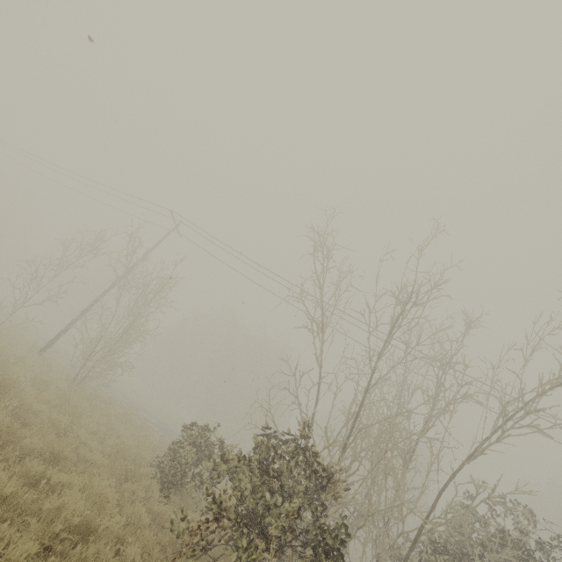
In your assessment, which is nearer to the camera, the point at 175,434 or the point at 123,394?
the point at 175,434

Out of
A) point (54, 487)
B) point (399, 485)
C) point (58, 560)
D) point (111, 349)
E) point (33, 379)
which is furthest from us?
point (111, 349)

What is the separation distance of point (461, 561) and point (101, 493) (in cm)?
944

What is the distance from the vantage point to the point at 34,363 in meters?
13.0

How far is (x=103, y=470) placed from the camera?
705 cm

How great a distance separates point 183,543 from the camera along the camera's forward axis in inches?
230

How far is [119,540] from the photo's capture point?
541 cm

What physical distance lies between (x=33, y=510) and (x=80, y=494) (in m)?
0.66

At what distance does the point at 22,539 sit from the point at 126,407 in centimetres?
1498

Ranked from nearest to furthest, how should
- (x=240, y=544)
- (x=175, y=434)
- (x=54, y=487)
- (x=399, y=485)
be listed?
(x=240, y=544) < (x=54, y=487) < (x=399, y=485) < (x=175, y=434)

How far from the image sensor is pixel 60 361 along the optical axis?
1759 centimetres

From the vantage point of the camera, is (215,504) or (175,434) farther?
(175,434)

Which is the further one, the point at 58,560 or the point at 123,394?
the point at 123,394

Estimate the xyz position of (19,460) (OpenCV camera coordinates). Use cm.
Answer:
(-545, 375, 586)

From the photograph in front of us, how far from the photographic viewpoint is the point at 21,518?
4258 mm

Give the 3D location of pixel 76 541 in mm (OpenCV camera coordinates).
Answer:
(-3463, 4416, 4766)

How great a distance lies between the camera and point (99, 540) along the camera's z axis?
5.04m

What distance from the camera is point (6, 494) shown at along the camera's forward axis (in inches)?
162

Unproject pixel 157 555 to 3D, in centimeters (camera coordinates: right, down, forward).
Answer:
(-225, 500, 512)
